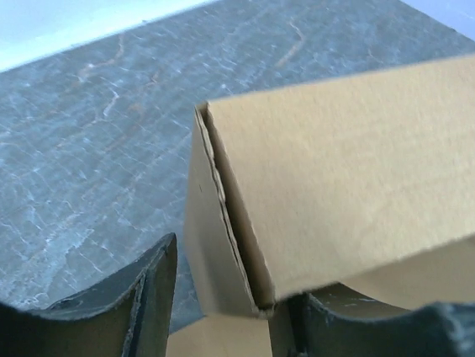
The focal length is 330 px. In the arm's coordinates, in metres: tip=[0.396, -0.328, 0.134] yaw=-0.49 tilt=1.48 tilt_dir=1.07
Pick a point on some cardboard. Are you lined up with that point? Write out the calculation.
Cardboard: pixel (325, 182)
Going straight down, the gripper lands at: (218, 242)
Gap right in the picture ≈ 0.029 m
Gap up in the picture ≈ -0.010 m (as if seen from straight overhead; perspective puts the point's pixel above the landing spot)
Picture right, in the arm's axes = (cos(yaw), sin(yaw)) = (cos(-0.49), sin(-0.49)) = (0.882, -0.471)
Picture up, in the arm's axes = (-sin(yaw), cos(yaw)) = (0.471, 0.882)
Move = gap right × picture right + gap up × picture up = 0.029 × (0.882, -0.471) + (-0.010) × (0.471, 0.882) = (0.021, -0.022) m
New position = tip + move = (0.396, -0.328) + (0.021, -0.022) = (0.417, -0.350) m
Distance to move = √(0.021² + (-0.022)²) = 0.030 m
Lined up (within 0.02 m)? 0.030 ≥ 0.02, so no
